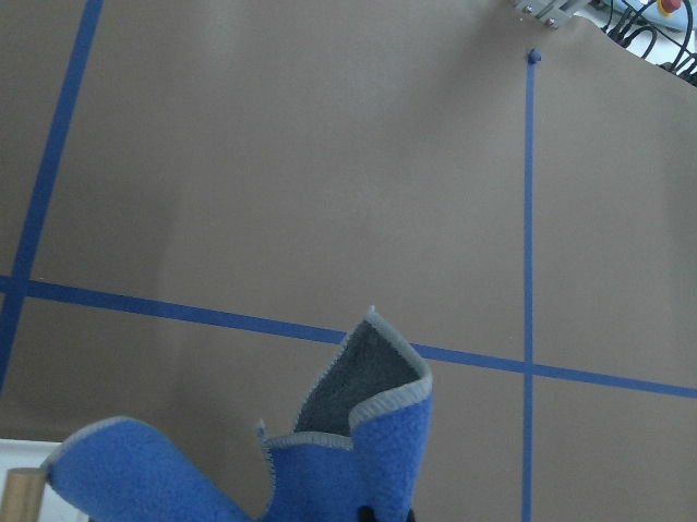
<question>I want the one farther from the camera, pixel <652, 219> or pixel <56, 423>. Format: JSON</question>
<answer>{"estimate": "pixel <652, 219>"}</answer>
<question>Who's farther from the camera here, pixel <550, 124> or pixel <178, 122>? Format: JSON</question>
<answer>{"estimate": "pixel <550, 124>"}</answer>
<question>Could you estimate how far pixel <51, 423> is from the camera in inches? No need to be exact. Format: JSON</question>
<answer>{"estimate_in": 12}</answer>
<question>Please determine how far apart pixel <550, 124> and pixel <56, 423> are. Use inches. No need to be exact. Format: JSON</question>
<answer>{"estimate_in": 20}</answer>
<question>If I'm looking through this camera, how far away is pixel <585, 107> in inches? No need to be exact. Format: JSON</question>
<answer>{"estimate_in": 22}</answer>
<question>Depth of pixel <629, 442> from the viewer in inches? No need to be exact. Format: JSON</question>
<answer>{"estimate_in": 19}</answer>
